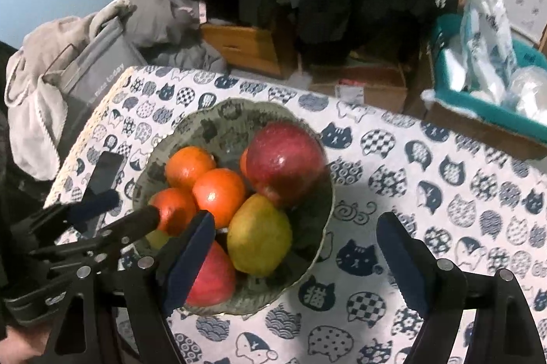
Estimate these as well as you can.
Horizontally in the camera view, the space between the large orange located at (x=176, y=206) and the red apple located at (x=284, y=157) lies on which side of the red apple located at (x=284, y=157), right or left? Answer: Left.
If an object sitting exactly at the photo's centre swapped places with the large orange located at (x=176, y=206), which way would that object move, right or left? Answer: Left.
